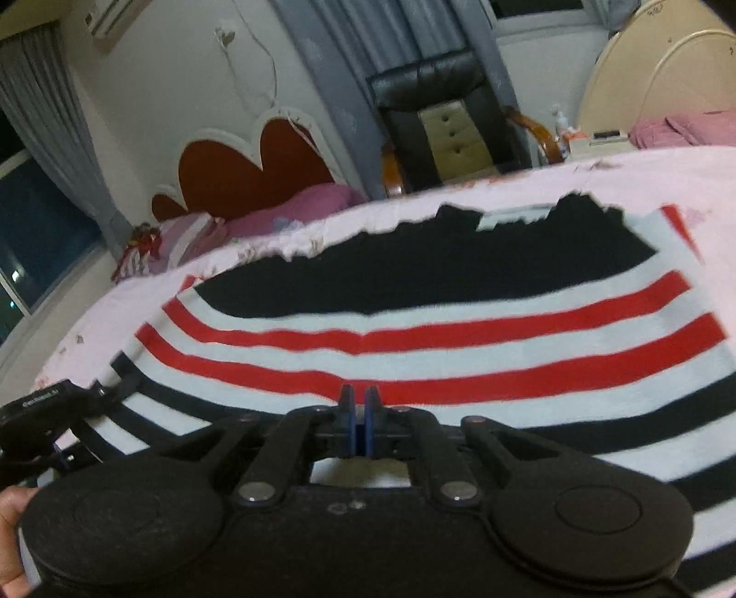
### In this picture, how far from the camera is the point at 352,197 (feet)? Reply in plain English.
Estimated at 5.2 feet.

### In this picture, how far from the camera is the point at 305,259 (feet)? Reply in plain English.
Estimated at 1.1 feet.

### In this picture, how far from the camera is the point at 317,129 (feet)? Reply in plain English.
Estimated at 4.8 feet.

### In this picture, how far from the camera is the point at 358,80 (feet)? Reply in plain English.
Estimated at 4.0 feet.

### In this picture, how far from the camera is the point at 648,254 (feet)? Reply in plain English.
Estimated at 0.5 feet.

